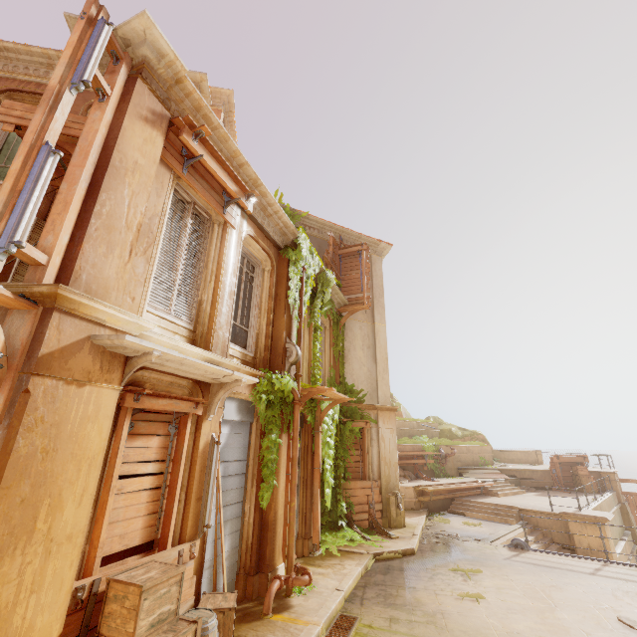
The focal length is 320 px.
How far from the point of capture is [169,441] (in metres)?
5.27

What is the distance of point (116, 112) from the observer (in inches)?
188

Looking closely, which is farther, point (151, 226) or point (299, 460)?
point (299, 460)

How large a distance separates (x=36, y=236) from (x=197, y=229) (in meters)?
3.76

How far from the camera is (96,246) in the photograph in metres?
4.11

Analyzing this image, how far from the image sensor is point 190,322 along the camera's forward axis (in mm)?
6215

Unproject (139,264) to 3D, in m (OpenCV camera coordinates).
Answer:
(-2.78, -0.85, 4.96)

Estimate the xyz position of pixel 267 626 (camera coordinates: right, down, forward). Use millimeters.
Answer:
(-897, 5391, 5574)

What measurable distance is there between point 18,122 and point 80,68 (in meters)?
2.39

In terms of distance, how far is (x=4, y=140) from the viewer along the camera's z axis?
28.1 ft

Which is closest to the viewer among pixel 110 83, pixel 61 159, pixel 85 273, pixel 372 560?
pixel 85 273

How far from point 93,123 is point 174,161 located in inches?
60.4

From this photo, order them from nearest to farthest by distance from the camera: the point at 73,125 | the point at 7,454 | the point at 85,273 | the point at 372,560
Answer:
1. the point at 7,454
2. the point at 85,273
3. the point at 73,125
4. the point at 372,560

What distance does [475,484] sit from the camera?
17703 mm

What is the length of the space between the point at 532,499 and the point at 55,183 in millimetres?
23806

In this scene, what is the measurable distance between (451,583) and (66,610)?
824 centimetres

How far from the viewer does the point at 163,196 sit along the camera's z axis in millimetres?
5586

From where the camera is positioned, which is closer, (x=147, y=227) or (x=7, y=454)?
(x=7, y=454)

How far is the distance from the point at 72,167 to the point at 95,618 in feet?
18.0

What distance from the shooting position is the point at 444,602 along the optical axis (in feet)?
22.6

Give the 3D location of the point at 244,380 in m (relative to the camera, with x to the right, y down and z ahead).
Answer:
(-1.38, 1.16, 5.93)

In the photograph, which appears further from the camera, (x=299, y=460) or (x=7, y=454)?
(x=299, y=460)

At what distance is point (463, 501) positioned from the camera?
16422 mm
